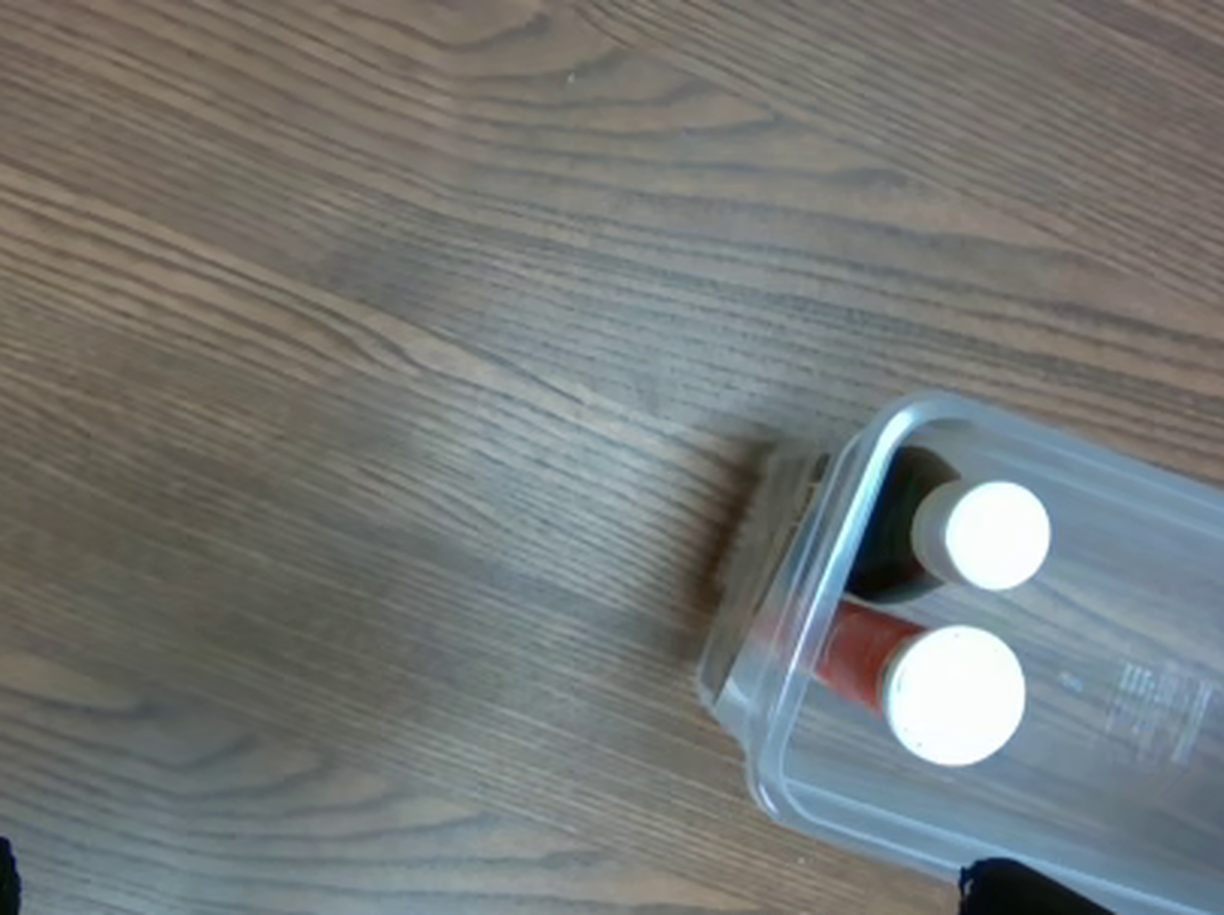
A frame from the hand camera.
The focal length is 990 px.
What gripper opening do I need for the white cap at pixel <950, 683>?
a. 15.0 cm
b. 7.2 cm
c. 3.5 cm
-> c
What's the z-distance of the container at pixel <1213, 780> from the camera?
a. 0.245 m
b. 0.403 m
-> b
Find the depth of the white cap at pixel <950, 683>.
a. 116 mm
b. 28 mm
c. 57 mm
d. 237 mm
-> d
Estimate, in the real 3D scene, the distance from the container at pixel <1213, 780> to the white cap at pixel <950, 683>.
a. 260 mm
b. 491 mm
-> a
